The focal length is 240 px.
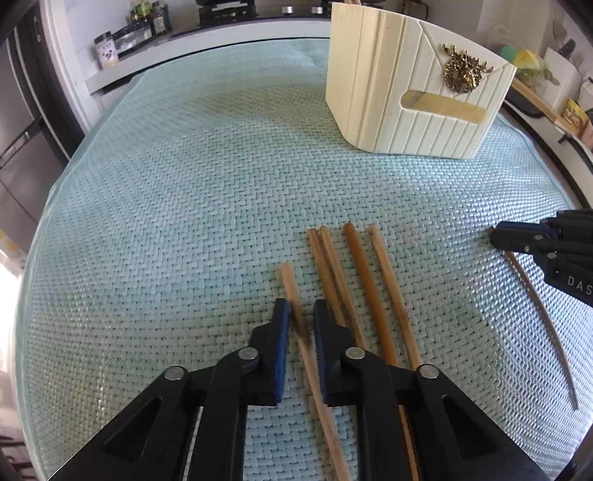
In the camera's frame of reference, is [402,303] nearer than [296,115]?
Yes

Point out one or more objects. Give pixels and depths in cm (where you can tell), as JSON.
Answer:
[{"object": "pale teal woven mat", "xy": [183, 183], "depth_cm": 17.8}, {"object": "separate chopstick", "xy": [541, 312]}, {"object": "cream ribbed holder", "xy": [378, 105], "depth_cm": 15.5}]

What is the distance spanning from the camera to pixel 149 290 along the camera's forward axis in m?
0.130

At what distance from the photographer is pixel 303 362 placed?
11.1 centimetres

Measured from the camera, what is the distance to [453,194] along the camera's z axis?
6.77 inches

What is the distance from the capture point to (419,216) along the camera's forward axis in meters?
0.158

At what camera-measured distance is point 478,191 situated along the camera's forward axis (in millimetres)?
178

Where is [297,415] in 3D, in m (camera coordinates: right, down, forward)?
(0.000, 0.086, 0.096)

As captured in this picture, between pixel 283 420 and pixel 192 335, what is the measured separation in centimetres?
6.7

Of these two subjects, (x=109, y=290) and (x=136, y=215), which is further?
(x=136, y=215)

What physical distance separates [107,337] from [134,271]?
0.165ft

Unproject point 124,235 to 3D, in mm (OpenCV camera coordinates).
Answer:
(-133, -5, 151)

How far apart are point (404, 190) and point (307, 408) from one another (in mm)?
163

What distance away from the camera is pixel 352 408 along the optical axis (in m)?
0.097

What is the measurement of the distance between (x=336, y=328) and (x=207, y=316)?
0.073 m

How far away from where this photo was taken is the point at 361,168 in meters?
0.186

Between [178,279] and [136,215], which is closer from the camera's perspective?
[178,279]

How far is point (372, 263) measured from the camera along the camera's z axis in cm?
14.0
